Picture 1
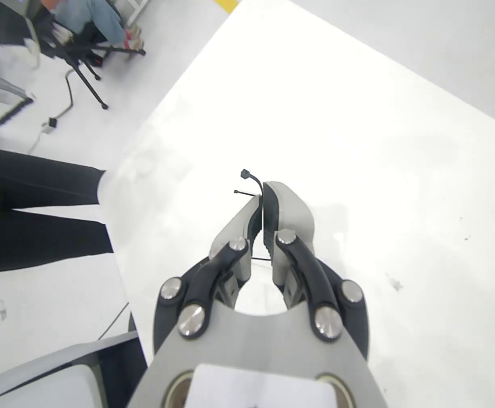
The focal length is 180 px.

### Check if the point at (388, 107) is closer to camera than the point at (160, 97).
yes

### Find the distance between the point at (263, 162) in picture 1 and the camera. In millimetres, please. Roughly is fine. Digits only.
273

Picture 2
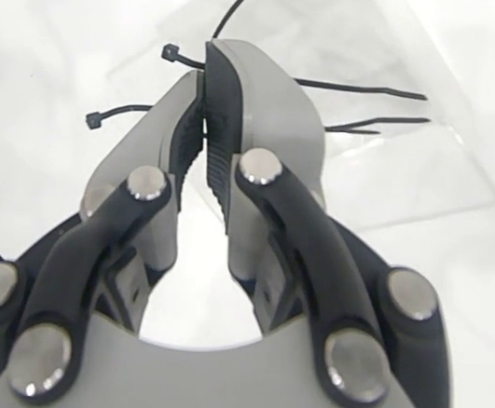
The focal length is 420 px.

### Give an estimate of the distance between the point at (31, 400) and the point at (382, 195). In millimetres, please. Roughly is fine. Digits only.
155

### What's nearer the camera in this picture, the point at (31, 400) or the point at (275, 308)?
point at (31, 400)

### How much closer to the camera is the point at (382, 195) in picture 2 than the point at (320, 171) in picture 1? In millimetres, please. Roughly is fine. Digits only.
44

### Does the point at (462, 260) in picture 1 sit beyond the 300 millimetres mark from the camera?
no

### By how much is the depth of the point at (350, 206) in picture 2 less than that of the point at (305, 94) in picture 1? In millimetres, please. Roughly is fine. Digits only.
55

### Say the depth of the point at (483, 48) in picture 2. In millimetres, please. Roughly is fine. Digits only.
134

